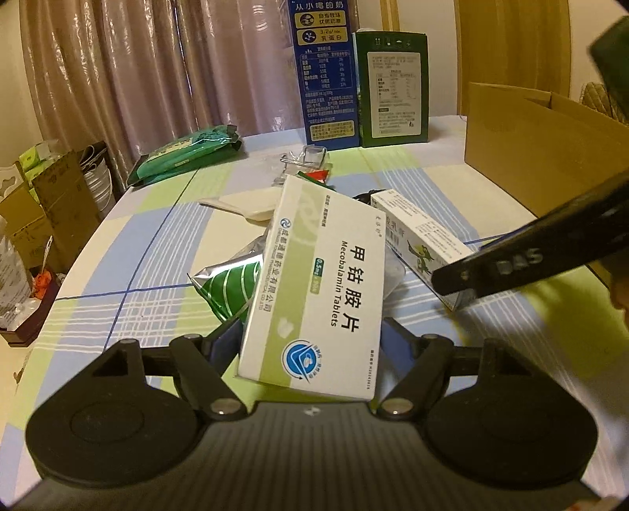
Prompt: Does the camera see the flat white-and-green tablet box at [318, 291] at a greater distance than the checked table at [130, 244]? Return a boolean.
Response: False

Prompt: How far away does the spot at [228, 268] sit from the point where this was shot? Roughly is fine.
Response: Roughly 20 centimeters.

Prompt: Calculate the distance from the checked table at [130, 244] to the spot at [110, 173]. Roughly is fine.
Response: 129 centimeters or so.

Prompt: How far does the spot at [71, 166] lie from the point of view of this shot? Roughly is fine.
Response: I'd estimate 87 centimeters.

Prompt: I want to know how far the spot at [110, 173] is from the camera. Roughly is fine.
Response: About 124 centimeters from the camera.

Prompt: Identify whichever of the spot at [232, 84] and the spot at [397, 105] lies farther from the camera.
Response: The spot at [232, 84] sits farther back.

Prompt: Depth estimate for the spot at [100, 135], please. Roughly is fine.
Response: It's roughly 116 centimeters from the lens.

